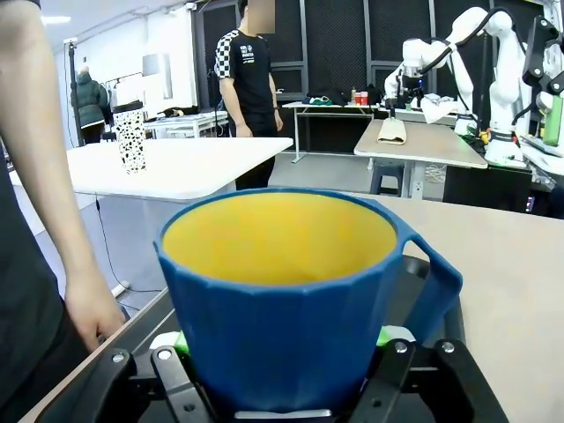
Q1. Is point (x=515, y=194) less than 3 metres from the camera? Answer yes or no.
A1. Yes.

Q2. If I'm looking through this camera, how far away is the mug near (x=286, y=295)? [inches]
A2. Around 2.6 inches.

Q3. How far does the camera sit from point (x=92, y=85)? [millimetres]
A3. Around 3728 millimetres.

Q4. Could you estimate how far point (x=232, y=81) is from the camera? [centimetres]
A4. Around 163.6 centimetres.

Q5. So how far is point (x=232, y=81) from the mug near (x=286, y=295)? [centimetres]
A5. Around 176.6 centimetres.

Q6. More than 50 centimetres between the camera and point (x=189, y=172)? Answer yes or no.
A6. Yes.

